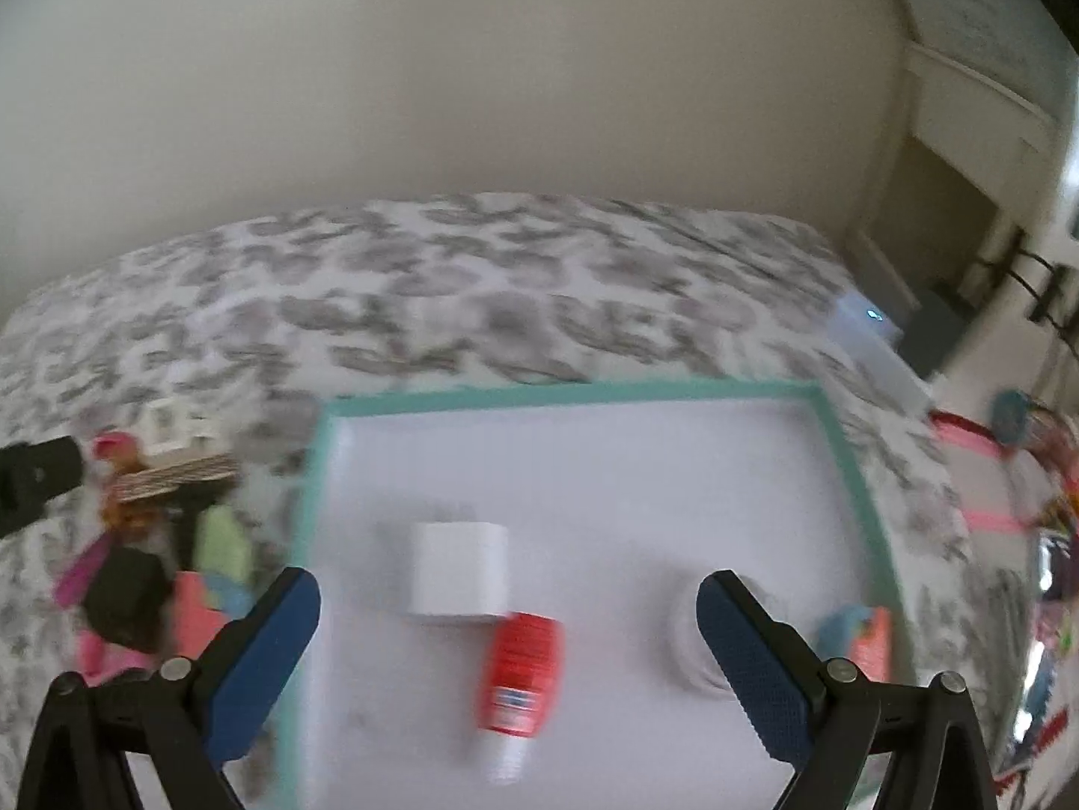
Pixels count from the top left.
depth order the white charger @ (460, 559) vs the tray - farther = tray
